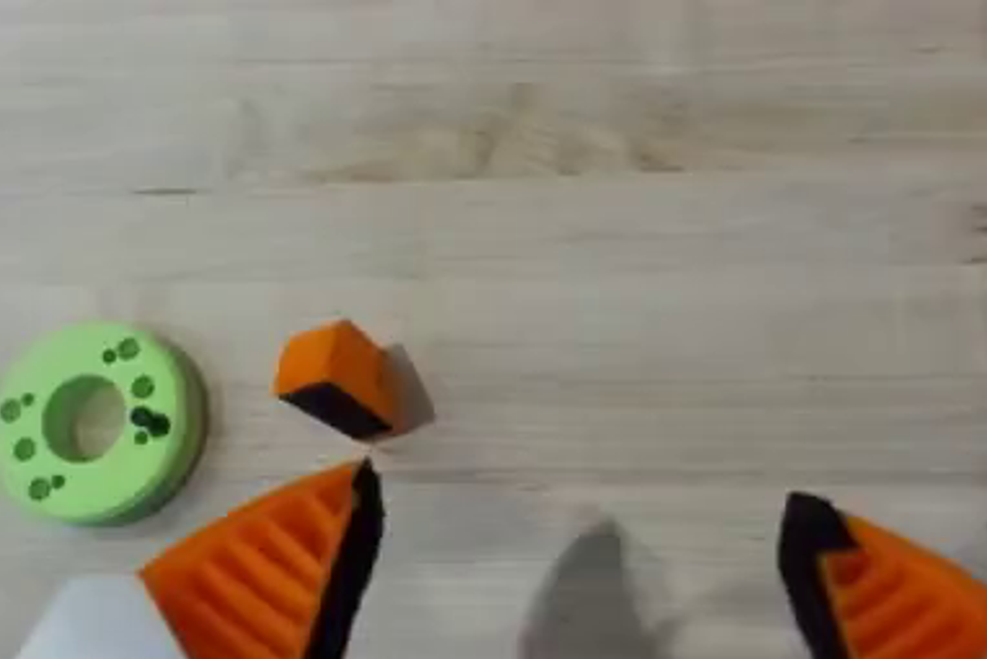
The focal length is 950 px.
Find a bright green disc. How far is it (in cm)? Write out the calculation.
Pixel: (83, 487)
Endpoints: (98, 324), (98, 523)
Size in pixels = 523 - 324 = 199 px
Actual size ≈ 8.6 cm
Depth = focal length × actual size / size in pixels = 950 × 8.6 / 199 = 41.1 cm
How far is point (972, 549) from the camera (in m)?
0.365
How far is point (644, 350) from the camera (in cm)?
39.5
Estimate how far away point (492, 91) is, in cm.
42.5
